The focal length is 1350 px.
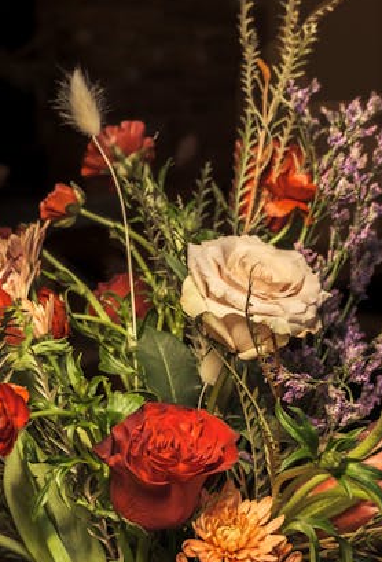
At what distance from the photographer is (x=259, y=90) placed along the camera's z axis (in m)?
0.83

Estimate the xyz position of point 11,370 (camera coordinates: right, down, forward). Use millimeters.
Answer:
(-91, 45, 688)

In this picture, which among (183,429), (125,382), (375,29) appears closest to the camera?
(183,429)

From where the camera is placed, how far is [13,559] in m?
0.79

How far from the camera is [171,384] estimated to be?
27.5 inches

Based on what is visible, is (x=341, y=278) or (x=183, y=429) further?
(x=341, y=278)

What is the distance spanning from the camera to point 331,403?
0.70m

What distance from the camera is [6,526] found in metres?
0.75

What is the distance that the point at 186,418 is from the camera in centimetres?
60

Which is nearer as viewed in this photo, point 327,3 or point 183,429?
point 183,429

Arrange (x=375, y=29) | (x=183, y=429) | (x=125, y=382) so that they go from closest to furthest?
1. (x=183, y=429)
2. (x=125, y=382)
3. (x=375, y=29)

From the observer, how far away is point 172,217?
0.75m

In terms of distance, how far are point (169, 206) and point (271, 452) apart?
0.15 metres

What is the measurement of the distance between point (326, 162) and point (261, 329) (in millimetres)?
143

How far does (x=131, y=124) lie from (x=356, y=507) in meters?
0.26

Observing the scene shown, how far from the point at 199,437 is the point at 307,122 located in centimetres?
24

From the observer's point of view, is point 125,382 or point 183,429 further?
point 125,382

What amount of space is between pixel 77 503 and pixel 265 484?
10cm

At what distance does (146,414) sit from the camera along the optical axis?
602 mm

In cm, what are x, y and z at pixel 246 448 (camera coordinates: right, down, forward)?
(3, 9, 76)

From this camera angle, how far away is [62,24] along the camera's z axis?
5852 millimetres

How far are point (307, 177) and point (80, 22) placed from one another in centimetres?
519

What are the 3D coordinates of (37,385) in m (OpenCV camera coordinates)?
(-0.08, 0.05, 0.70)
